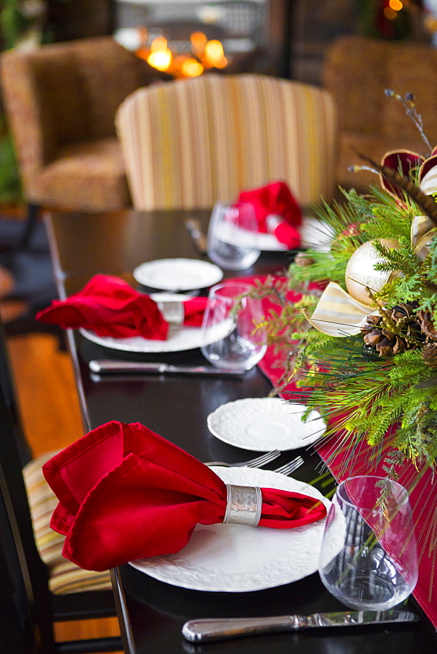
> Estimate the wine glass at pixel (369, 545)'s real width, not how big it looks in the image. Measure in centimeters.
8.7 centimeters
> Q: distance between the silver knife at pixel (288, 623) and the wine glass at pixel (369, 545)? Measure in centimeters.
11.0 centimeters
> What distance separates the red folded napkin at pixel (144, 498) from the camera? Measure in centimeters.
107.7 centimeters
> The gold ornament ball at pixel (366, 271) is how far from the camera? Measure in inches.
46.4 inches
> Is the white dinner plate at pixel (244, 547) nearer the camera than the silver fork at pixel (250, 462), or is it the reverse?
the white dinner plate
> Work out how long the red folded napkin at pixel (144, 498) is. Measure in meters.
0.280 meters
